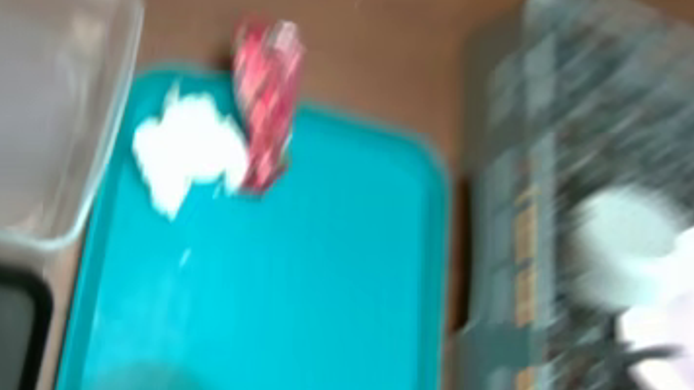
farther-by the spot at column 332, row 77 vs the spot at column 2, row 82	14.5 cm
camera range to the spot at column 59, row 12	43.0 cm
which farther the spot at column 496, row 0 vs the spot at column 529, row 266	the spot at column 496, row 0
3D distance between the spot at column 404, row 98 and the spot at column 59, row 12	32.2 cm
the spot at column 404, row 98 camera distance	62.6 cm
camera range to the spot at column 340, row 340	52.1 cm
